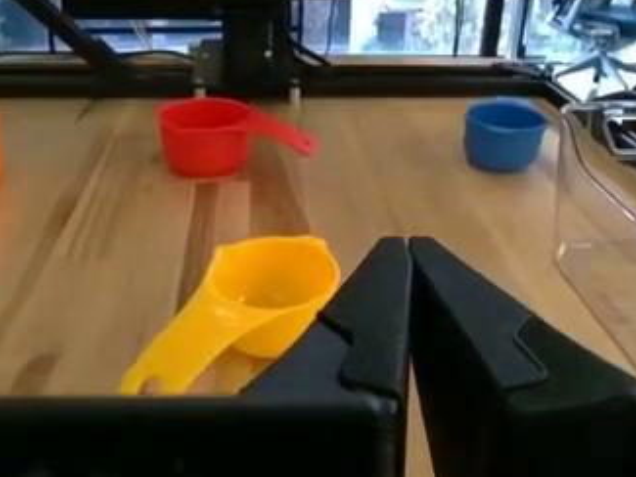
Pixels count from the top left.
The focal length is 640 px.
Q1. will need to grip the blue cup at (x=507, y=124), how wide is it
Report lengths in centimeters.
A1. The blue cup at (x=507, y=124): about 7.0 centimeters.

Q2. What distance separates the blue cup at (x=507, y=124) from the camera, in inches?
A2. The blue cup at (x=507, y=124) sits about 24.5 inches away.

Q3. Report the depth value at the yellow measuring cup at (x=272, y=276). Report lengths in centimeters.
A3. The depth is 37.7 centimeters.

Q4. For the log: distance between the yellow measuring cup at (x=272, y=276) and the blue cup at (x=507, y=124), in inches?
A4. Close to 13.1 inches.

